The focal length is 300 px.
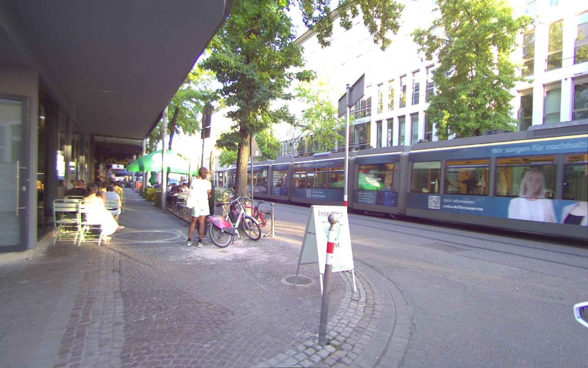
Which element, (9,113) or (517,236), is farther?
(517,236)

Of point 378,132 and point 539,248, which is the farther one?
point 378,132

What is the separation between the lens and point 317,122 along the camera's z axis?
2875 cm

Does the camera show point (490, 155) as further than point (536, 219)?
Yes

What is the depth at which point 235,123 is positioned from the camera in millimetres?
8550

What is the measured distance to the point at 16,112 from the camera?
4.72m

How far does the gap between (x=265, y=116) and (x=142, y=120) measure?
20.2ft

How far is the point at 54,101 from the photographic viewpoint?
22.4 feet

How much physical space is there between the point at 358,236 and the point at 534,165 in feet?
19.0

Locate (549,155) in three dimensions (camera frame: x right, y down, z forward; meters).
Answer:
(7.44, -0.86, 8.84)

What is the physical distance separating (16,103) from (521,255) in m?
9.98

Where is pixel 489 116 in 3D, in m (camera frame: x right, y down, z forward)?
(10.50, -3.63, 16.36)

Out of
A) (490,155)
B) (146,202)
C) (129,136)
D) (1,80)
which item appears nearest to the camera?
(1,80)

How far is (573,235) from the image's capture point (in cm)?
960

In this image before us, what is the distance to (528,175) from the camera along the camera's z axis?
9293 mm

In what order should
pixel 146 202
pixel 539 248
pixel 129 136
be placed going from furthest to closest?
pixel 146 202 → pixel 129 136 → pixel 539 248

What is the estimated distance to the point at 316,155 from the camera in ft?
63.1

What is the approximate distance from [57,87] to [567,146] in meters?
13.4

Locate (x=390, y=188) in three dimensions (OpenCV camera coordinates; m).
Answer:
(4.31, 0.10, 13.78)

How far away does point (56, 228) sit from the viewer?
746 centimetres

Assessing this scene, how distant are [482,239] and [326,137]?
2133cm

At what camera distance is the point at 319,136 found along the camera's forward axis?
28.4 m

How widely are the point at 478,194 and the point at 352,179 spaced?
6.52 metres
